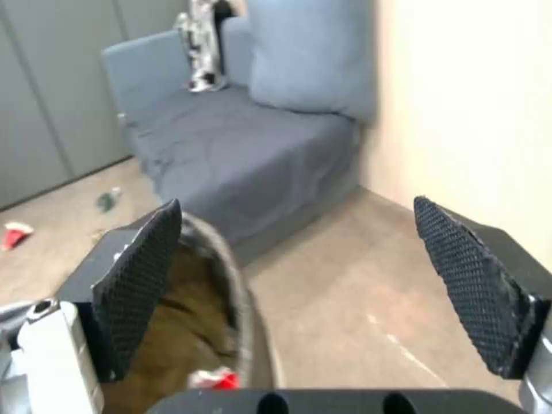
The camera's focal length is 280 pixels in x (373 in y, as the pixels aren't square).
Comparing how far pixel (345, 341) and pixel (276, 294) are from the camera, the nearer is pixel (345, 341).
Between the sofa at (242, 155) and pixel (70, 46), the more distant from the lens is pixel (70, 46).
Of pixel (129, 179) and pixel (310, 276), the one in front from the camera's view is pixel (310, 276).
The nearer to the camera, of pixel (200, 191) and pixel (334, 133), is pixel (200, 191).
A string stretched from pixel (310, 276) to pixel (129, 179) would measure 138.0 cm.
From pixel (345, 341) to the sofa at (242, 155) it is 55.5 cm.
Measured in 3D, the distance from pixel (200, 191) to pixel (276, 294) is 34.5 cm.
